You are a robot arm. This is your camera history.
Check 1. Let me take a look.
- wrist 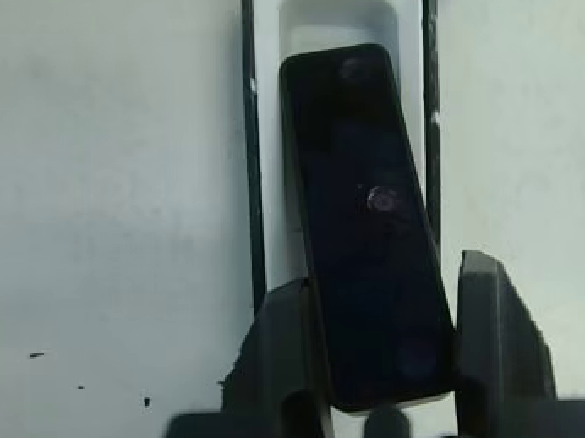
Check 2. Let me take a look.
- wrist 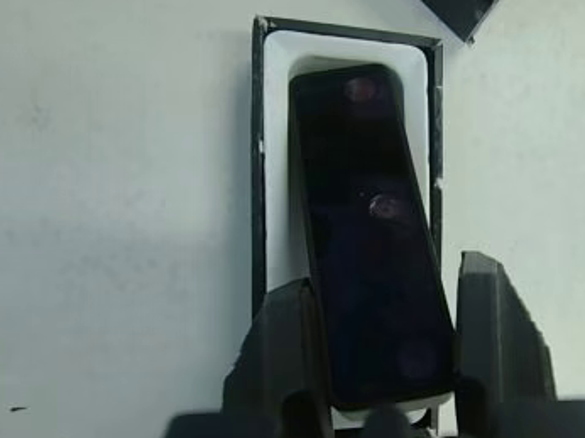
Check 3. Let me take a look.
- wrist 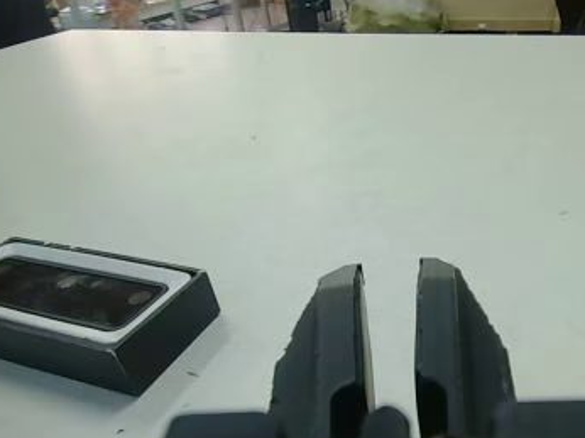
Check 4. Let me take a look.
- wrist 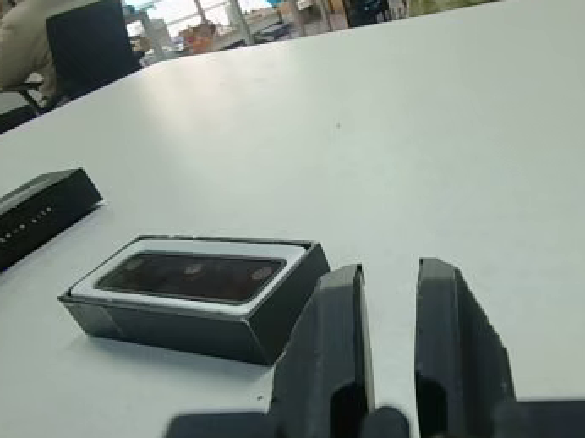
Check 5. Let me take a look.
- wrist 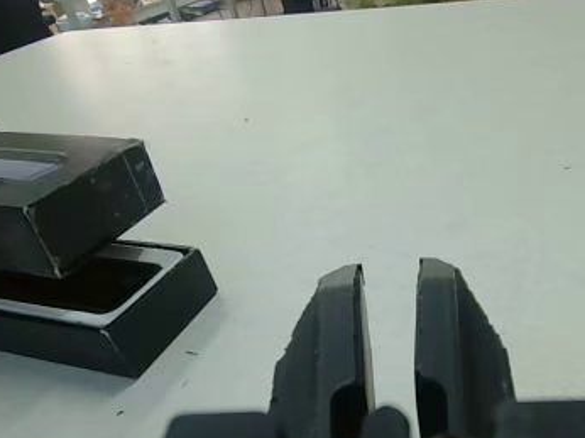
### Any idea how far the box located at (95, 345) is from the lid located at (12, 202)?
Approximately 2.0 inches.

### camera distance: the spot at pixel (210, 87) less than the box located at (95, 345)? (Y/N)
N.

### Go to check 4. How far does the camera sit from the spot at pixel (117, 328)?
Approximately 8.8 inches.

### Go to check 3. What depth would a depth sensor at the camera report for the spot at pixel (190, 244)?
Approximately 10.8 inches.

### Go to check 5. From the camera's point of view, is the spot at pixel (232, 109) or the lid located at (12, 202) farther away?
The spot at pixel (232, 109).

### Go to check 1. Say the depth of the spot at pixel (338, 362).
Approximately 3.9 inches.

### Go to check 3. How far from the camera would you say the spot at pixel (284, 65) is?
Approximately 24.5 inches.

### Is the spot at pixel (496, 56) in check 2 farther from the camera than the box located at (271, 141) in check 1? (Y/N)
Y.

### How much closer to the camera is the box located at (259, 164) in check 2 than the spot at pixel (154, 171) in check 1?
0.9 inches.

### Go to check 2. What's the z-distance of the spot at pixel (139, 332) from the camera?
Approximately 5.8 inches.

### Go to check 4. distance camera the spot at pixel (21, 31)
Approximately 83.6 inches.

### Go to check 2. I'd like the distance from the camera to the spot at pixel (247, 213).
Approximately 6.0 inches.

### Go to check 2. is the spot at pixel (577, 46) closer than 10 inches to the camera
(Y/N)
Y.

